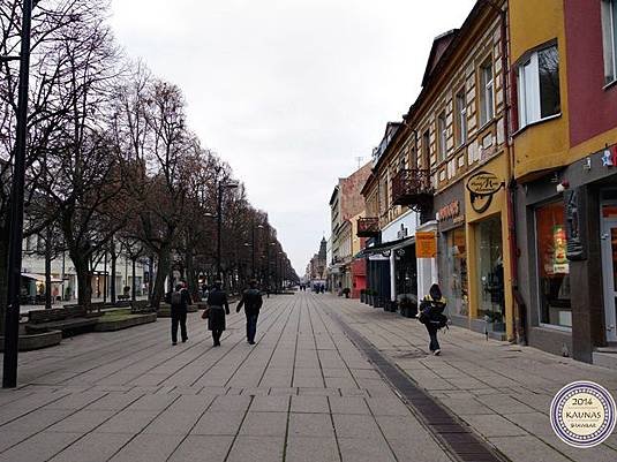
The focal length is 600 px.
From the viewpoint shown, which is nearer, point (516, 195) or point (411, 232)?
point (516, 195)

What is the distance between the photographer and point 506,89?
15.1 m

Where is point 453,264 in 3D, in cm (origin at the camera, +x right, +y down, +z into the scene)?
(517, 119, 2144)

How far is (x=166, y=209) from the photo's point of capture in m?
30.9

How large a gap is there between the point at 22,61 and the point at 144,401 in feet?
20.1

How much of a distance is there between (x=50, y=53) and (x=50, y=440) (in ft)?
42.2

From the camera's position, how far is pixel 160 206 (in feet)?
99.5

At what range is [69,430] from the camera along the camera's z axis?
6.64 metres

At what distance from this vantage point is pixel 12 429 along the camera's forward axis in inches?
265

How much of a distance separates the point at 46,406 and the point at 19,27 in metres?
11.0

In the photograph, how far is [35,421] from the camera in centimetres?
713

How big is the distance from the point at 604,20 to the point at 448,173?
34.7 feet

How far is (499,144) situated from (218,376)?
969 cm

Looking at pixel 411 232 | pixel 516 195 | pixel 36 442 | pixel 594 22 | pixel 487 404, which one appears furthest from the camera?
pixel 411 232

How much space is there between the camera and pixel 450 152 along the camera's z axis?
21012 millimetres

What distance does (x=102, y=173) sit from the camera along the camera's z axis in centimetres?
2040

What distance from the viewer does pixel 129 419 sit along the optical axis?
7149mm

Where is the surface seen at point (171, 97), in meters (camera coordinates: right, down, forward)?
(-7.26, -7.07, 31.60)

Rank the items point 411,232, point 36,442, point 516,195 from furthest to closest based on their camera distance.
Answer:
point 411,232
point 516,195
point 36,442

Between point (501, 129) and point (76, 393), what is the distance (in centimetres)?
1199

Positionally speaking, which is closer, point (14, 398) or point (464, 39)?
point (14, 398)

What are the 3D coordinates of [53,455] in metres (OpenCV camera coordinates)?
(-2.41, 2.13, 5.64)

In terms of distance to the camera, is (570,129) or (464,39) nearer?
(570,129)
